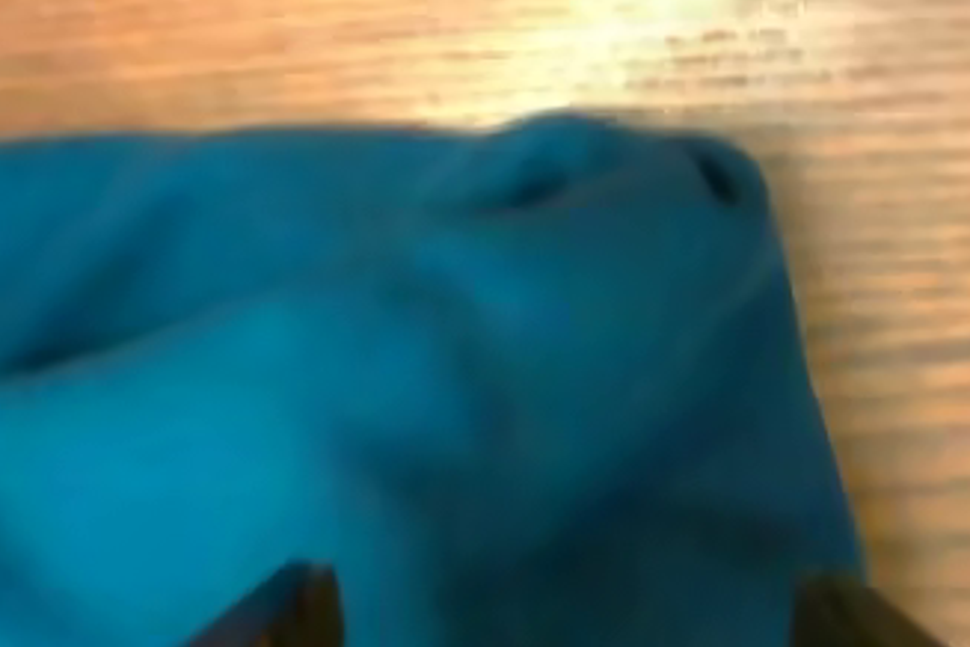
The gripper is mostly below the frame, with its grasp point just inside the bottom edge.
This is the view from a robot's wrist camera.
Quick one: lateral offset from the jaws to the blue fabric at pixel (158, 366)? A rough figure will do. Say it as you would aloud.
six centimetres left
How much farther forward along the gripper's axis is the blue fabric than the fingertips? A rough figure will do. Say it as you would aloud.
five centimetres
